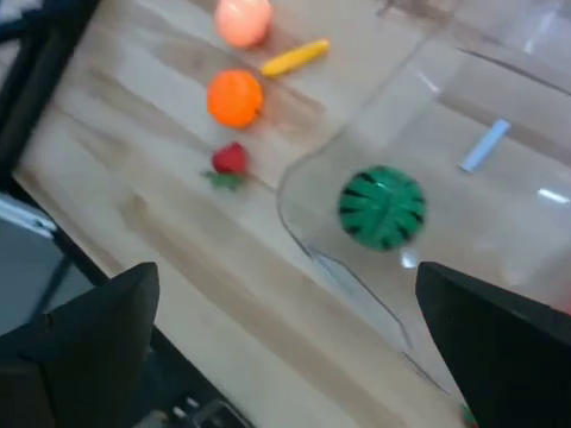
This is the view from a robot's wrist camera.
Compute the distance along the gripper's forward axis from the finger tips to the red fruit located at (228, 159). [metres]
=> 0.251 m.
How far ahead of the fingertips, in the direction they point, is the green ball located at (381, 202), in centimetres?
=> 15.9 cm.
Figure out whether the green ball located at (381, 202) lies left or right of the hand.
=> Right.
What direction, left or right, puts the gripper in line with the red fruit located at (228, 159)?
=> Left.
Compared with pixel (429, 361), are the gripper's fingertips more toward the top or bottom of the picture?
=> Top.
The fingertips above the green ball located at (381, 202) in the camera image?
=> No.
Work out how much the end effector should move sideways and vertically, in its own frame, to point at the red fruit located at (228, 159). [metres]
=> 0.041 m left and 0.023 m down.
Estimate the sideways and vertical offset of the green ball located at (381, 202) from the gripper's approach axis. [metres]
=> 0.072 m right and 0.032 m down.
